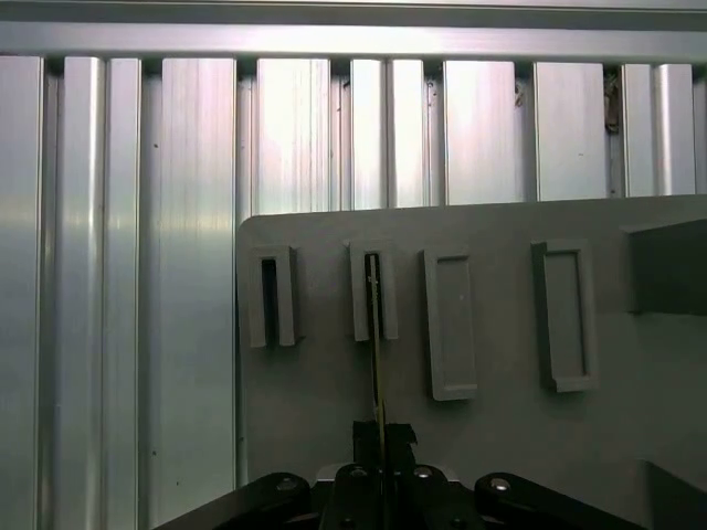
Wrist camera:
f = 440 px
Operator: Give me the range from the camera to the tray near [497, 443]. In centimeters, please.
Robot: 17.4 centimeters
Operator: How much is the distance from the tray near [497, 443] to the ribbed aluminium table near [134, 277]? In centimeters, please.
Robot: 16.3 centimeters
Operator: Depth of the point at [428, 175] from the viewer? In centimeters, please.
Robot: 18.6 centimeters
